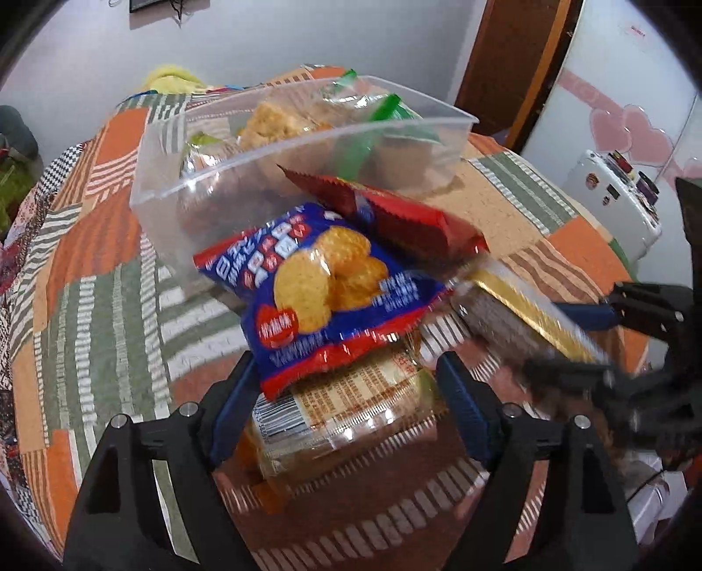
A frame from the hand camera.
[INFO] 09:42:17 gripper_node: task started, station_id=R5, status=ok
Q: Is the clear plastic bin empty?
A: No, there are packaged items inside it.
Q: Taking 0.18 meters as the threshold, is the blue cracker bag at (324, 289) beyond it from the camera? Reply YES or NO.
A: NO
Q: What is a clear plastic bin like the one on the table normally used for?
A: It is normally used for storing and organizing small items.
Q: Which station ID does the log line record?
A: R5
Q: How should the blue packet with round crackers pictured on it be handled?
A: Grip it gently so the contents don't get crushed and the wrapper doesn't tear.
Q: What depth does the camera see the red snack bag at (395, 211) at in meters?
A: ~0.095 meters
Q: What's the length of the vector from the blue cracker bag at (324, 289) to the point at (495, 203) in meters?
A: ~0.220 meters
